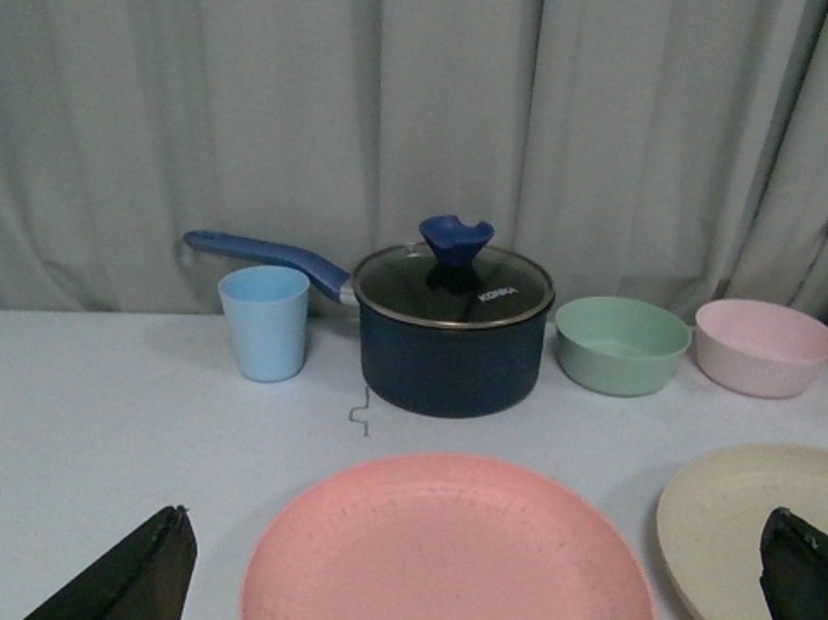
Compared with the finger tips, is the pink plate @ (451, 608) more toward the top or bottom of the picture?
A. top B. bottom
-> B.
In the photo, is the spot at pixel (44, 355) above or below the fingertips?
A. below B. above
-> B.
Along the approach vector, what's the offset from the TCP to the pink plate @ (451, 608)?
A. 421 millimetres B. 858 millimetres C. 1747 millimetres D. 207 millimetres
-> D.
